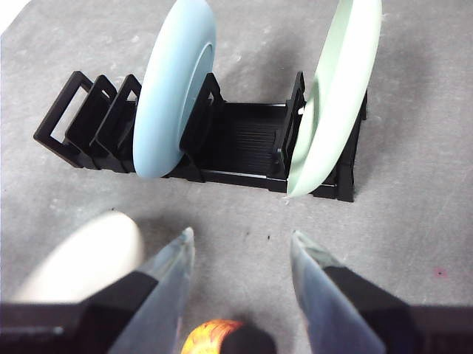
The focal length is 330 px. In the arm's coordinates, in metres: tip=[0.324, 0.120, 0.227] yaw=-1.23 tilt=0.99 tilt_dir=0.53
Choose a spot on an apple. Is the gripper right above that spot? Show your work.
Apple: at (214, 338)
Where the gripper would land: (303, 331)
Gap right in the image ≈ -0.065 m
Gap up in the image ≈ -0.012 m
Image right, in the arm's axes = (cos(yaw), sin(yaw)) = (cos(-1.23), sin(-1.23)) = (0.334, -0.942)
Image up, in the arm's axes = (-sin(yaw), cos(yaw)) = (0.942, 0.334)
Move = gap right × image right + gap up × image up = -0.065 × (0.334, -0.942) + (-0.012) × (0.942, 0.334) = (-0.033, 0.057) m
Goal = tip + move = (0.324, 0.120) + (-0.033, 0.057) = (0.291, 0.177) m
Length of the move = √((-0.033)² + 0.057²) = 0.066 m
Lined up (within 0.02 m)? 0.066 ≥ 0.02, so no
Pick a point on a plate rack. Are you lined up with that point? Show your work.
Plate rack: at (244, 140)
Where the gripper would land: (303, 331)
Gap right in the image ≈ -0.051 m
Gap up in the image ≈ 0.224 m
Image right, in the arm's axes = (cos(yaw), sin(yaw)) = (cos(-1.23), sin(-1.23)) = (0.334, -0.942)
Image up, in the arm's axes = (-sin(yaw), cos(yaw)) = (0.942, 0.334)
Move = gap right × image right + gap up × image up = -0.051 × (0.334, -0.942) + 0.224 × (0.942, 0.334) = (0.194, 0.123) m
Goal = tip + move = (0.324, 0.120) + (0.194, 0.123) = (0.518, 0.243) m
Length of the move = √(0.194² + 0.123²) = 0.230 m
Lined up (within 0.02 m)? 0.230 ≥ 0.02, so no
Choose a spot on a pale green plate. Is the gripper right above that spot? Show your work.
Pale green plate: at (336, 88)
Where the gripper would land: (303, 331)
Gap right in the image ≈ 0.052 m
Gap up in the image ≈ 0.108 m
Image right, in the arm's axes = (cos(yaw), sin(yaw)) = (cos(-1.23), sin(-1.23)) = (0.334, -0.942)
Image up, in the arm's axes = (-sin(yaw), cos(yaw)) = (0.942, 0.334)
Move = gap right × image right + gap up × image up = 0.052 × (0.334, -0.942) + 0.108 × (0.942, 0.334) = (0.119, -0.013) m
Goal = tip + move = (0.324, 0.120) + (0.119, -0.013) = (0.443, 0.107) m
Length of the move = √(0.119² + (-0.013)²) = 0.120 m
Lined up (within 0.02 m)? 0.120 ≥ 0.02, so no
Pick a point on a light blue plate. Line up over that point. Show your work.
Light blue plate: at (174, 88)
Where the gripper would land: (303, 331)
Gap right in the image ≈ -0.072 m
Gap up in the image ≈ 0.164 m
Image right, in the arm's axes = (cos(yaw), sin(yaw)) = (cos(-1.23), sin(-1.23)) = (0.334, -0.942)
Image up, in the arm's axes = (-sin(yaw), cos(yaw)) = (0.942, 0.334)
Move = gap right × image right + gap up × image up = -0.072 × (0.334, -0.942) + 0.164 × (0.942, 0.334) = (0.130, 0.123) m
Goal = tip + move = (0.324, 0.120) + (0.130, 0.123) = (0.454, 0.243) m
Length of the move = √(0.130² + 0.123²) = 0.179 m
Already lined up (within 0.02 m)? 0.179 ≥ 0.02, so no
